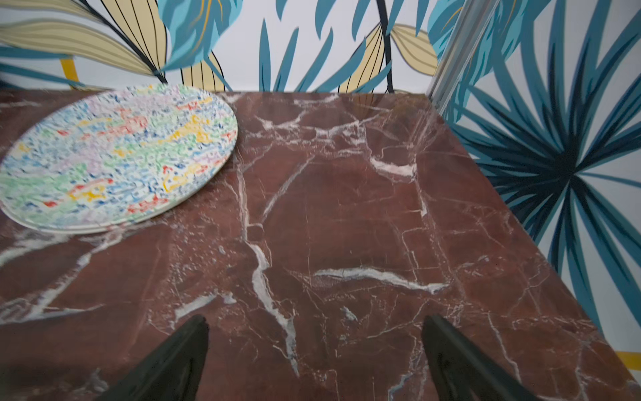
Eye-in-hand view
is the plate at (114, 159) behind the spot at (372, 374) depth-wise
yes
